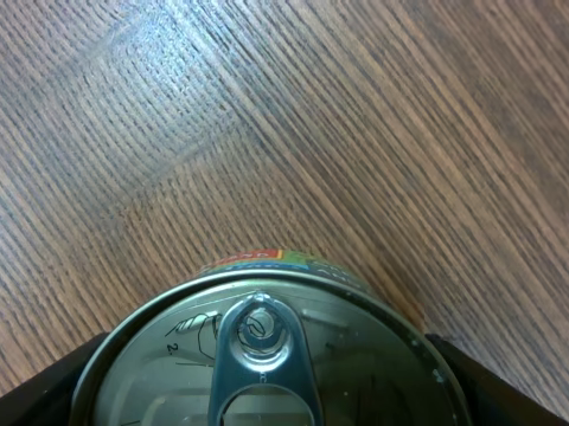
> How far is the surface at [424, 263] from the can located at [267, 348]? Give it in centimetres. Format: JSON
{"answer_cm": 4.9}
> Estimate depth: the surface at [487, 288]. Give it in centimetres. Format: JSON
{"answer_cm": 10.0}
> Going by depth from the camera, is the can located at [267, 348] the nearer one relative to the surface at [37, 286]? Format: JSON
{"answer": true}
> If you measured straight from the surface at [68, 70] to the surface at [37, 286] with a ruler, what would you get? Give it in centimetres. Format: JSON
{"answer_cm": 6.0}
